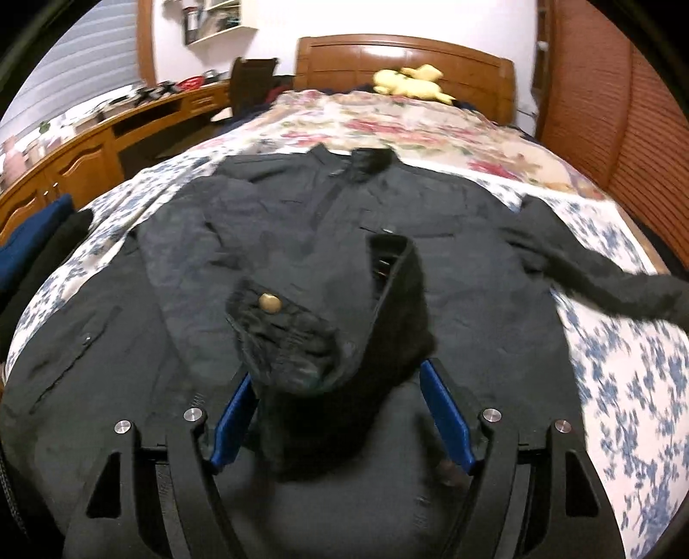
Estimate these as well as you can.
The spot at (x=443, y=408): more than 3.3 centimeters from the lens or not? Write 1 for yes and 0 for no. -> 1
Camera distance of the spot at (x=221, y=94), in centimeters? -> Around 124 centimeters.
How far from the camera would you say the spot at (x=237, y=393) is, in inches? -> Approximately 3 inches.
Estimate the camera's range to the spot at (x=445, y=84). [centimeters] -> Maybe 114 centimeters.
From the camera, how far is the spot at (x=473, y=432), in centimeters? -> 6 centimeters or so.
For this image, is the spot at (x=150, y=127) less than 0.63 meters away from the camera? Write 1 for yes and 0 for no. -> 0
